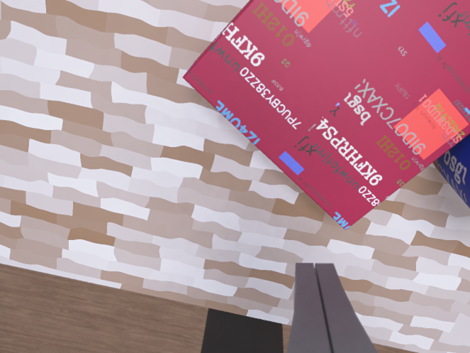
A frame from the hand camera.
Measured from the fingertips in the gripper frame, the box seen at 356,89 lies 2.9 centimetres to the right, 2.9 centimetres up and 10.7 centimetres forward.
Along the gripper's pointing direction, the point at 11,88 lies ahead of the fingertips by 15.2 centimetres.
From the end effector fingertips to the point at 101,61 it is 19.1 centimetres.
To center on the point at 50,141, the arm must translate left.
